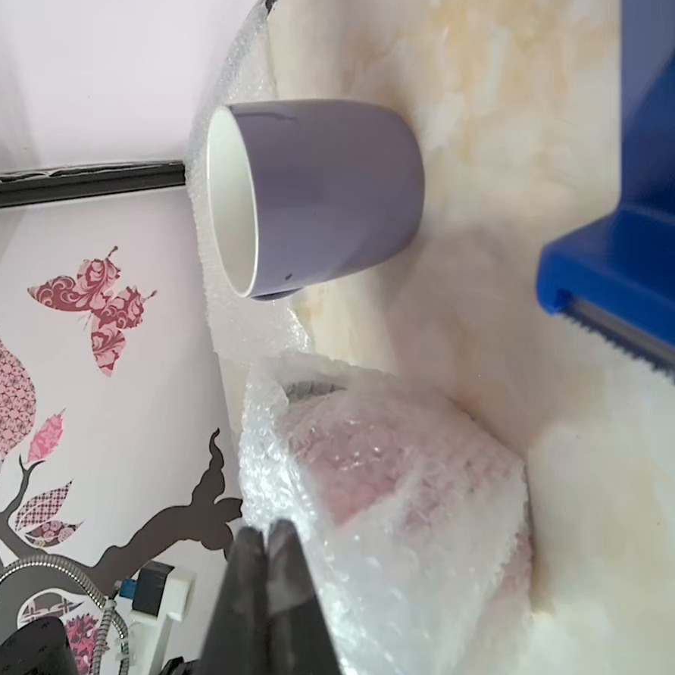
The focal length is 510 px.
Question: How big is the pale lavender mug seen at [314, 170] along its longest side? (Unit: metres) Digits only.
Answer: 0.115

